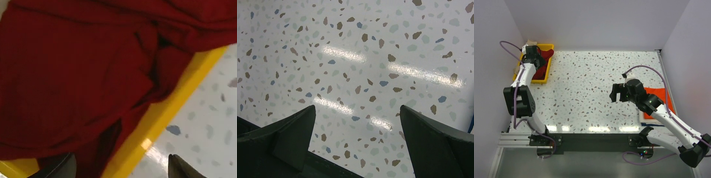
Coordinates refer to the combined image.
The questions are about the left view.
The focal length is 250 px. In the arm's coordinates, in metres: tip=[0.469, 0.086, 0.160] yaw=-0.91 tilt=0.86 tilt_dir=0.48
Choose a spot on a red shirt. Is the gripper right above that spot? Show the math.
Red shirt: pixel (92, 51)
Going straight down, the gripper lands at: (102, 142)
Offset right in the picture ≈ -0.013 m
Offset up in the picture ≈ 0.086 m
Picture right, in the arm's axes = (cos(yaw), sin(yaw)) = (cos(-0.91), sin(-0.91)) = (0.614, -0.790)
Picture up, in the arm's axes = (-sin(yaw), cos(yaw)) = (0.790, 0.614)
Move = offset right × picture right + offset up × picture up = -0.013 × (0.614, -0.790) + 0.086 × (0.790, 0.614) = (0.060, 0.063) m
Target = tip + move = (0.469, 0.086) + (0.060, 0.063) = (0.529, 0.149) m
Distance to move = √(0.060² + 0.063²) = 0.087 m
Lined up (within 0.02 m)? 0.087 ≥ 0.02, so no
